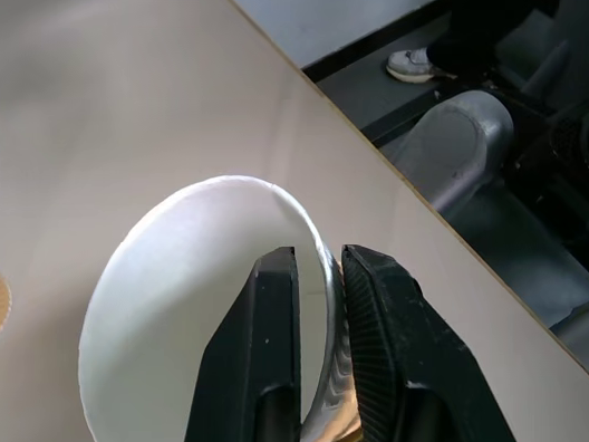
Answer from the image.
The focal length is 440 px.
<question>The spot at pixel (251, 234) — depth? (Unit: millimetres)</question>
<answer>130</answer>
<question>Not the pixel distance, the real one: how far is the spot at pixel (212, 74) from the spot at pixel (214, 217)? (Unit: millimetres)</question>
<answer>245</answer>
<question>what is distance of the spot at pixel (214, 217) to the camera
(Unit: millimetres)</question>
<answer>131</answer>
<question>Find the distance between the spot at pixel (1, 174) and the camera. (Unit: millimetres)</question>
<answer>307</answer>
